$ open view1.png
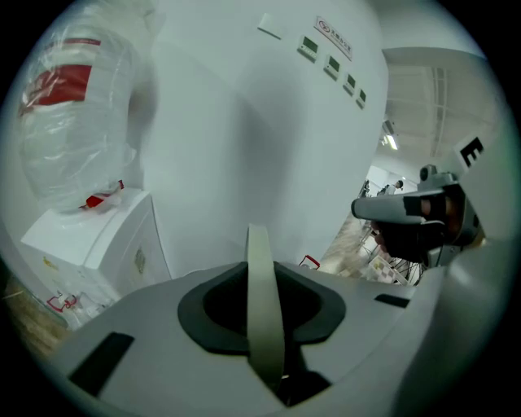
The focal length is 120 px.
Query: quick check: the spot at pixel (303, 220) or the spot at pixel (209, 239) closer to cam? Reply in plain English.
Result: Between the spot at pixel (209, 239) and the spot at pixel (303, 220), the nearer to the camera turns out to be the spot at pixel (209, 239).
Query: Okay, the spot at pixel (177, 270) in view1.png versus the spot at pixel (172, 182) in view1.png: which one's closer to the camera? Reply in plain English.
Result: From the camera's viewpoint, the closer of the spot at pixel (177, 270) in view1.png and the spot at pixel (172, 182) in view1.png is the spot at pixel (172, 182) in view1.png.
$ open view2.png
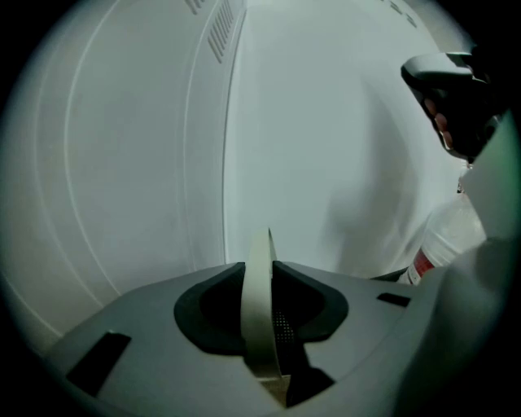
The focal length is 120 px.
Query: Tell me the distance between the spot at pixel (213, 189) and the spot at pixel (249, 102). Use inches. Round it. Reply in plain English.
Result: The Euclidean distance from the spot at pixel (213, 189) to the spot at pixel (249, 102) measures 6 inches.
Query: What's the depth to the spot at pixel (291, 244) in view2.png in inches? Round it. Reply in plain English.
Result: The depth of the spot at pixel (291, 244) in view2.png is 9 inches.
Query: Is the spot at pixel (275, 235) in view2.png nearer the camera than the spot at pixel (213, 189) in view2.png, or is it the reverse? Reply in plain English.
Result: Between the spot at pixel (275, 235) in view2.png and the spot at pixel (213, 189) in view2.png, the lens is nearest to the spot at pixel (213, 189) in view2.png.
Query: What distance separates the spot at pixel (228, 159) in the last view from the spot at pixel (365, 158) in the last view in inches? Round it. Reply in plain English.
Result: The vector from the spot at pixel (228, 159) in the last view to the spot at pixel (365, 158) in the last view has a length of 10 inches.
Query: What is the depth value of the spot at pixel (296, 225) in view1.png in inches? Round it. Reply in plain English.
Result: From where the picture was taken, the spot at pixel (296, 225) in view1.png is about 24 inches away.
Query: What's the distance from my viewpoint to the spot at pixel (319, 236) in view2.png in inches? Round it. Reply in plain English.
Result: The spot at pixel (319, 236) in view2.png is at a depth of 9 inches.
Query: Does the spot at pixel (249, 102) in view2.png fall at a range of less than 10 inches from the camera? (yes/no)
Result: Yes.
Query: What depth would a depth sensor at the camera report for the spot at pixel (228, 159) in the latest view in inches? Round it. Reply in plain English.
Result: The scene depth at the spot at pixel (228, 159) in the latest view is 7 inches.
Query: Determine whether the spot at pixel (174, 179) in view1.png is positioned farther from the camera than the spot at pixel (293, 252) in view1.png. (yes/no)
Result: No.
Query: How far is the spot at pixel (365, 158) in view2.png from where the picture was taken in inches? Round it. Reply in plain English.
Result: The estimated depth of the spot at pixel (365, 158) in view2.png from the camera is 7 inches.
